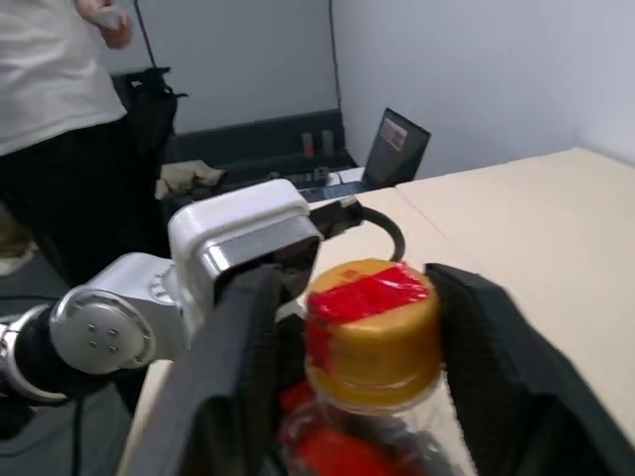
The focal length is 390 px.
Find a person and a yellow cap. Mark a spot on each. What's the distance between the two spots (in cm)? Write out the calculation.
Person: at (61, 90), depth ≈ 77.8 cm
Yellow cap: at (373, 333), depth ≈ 8.3 cm
Difference across the image ≈ 61.8 cm
Depth difference = 77.8 - 8.3 = 69.5 cm
Distance = √(difference across the image² + depth difference²) = √(61.8² + 69.5²) = 93.0 cm
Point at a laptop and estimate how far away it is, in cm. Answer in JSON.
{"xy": [397, 146], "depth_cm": 92.5}
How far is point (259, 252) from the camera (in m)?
0.123
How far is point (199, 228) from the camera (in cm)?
12.4
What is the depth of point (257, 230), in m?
0.131
